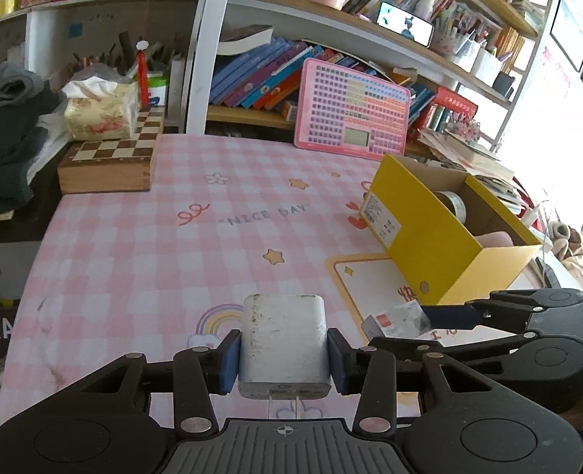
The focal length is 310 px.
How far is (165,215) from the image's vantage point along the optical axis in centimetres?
38.4

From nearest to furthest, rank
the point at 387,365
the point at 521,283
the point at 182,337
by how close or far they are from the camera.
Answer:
the point at 387,365 → the point at 182,337 → the point at 521,283

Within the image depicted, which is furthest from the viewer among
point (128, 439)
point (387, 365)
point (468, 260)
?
point (468, 260)

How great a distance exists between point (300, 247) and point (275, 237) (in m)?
0.035

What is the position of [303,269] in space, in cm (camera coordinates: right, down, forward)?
(1.4, 3.9, 37.1)

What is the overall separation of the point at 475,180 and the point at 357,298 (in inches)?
15.09

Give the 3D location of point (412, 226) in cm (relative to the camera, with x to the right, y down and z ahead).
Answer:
(16.7, -1.6, 39.7)

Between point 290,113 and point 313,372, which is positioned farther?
point 290,113

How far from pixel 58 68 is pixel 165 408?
870mm

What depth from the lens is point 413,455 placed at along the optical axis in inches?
1.77

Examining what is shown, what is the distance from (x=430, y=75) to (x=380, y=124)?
47.4cm

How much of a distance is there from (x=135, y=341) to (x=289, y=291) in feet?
0.570

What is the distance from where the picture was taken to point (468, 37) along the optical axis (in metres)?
0.573

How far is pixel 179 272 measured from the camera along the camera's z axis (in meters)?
0.316

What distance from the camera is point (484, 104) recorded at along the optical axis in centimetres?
92.4

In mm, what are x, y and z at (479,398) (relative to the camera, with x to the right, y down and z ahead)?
(49, 40, 59)

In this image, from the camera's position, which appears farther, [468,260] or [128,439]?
[468,260]

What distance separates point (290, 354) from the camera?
12.7cm

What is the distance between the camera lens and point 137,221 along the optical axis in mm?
361

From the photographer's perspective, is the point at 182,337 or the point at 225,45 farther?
the point at 225,45

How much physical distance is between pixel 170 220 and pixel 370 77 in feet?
1.966

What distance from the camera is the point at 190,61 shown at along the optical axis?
535 mm

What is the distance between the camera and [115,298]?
0.267 metres
